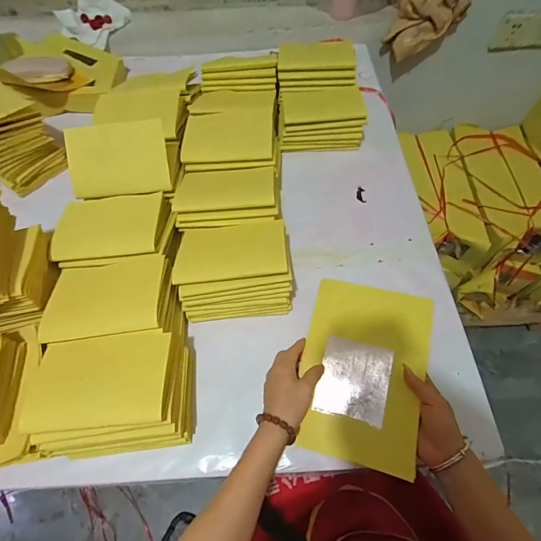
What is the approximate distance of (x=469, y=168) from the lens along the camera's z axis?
3.605 ft

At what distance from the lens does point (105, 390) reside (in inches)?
16.46

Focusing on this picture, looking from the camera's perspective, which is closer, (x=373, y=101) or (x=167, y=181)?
(x=167, y=181)

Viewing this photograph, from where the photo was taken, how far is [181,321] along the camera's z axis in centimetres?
52.2

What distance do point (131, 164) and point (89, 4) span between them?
2.344 ft

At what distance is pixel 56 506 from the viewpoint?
1177 millimetres

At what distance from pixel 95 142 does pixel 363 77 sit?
2.241ft

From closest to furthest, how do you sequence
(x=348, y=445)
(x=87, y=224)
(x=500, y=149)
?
(x=348, y=445), (x=87, y=224), (x=500, y=149)

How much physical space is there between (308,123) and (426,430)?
0.578m

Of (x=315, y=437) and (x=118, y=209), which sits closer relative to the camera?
(x=315, y=437)

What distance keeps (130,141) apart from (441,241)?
88.1cm

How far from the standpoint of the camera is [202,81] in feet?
2.474

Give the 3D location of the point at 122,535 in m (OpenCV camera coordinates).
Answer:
(-0.495, 0.883, 1.149)

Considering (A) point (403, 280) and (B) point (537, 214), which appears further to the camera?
(B) point (537, 214)

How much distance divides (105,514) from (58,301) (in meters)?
1.092

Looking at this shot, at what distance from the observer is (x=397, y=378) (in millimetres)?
452

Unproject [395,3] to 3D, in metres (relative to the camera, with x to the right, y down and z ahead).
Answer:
(0.338, -0.723, 0.933)

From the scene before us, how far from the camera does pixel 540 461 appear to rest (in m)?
1.220

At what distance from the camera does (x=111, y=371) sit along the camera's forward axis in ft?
1.396

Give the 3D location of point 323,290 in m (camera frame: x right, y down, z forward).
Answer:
(0.080, 0.030, 0.518)

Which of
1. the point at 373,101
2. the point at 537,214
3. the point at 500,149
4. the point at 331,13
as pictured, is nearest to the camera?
the point at 373,101

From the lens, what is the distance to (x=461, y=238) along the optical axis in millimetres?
1014

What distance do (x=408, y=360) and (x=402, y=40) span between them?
2.945 feet
